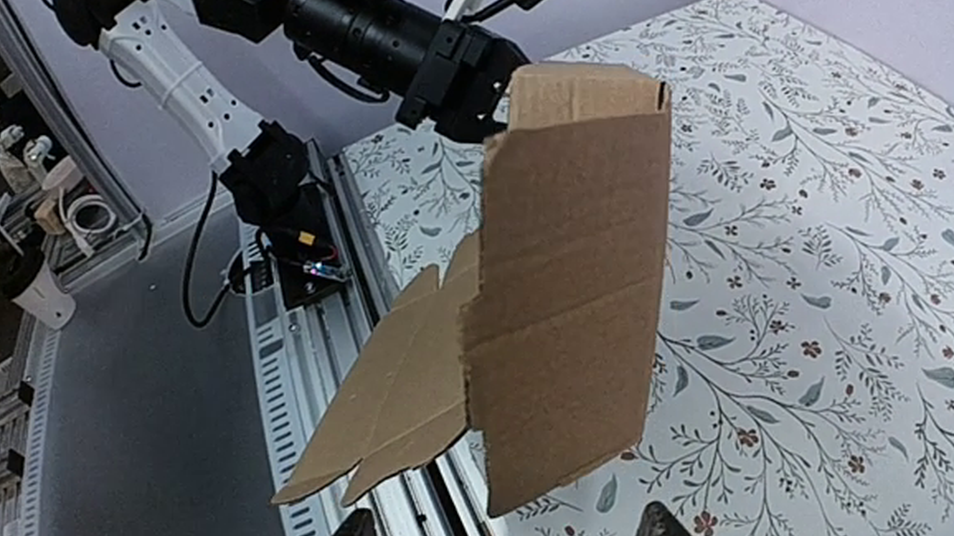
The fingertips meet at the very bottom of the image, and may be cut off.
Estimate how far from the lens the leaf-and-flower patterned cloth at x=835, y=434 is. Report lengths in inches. ~13.9 in
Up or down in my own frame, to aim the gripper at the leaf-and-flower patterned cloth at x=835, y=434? Down
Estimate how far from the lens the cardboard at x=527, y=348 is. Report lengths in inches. ~4.2 in
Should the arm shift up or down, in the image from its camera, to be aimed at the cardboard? Up
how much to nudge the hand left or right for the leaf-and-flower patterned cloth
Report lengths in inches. Right by 9.9 in
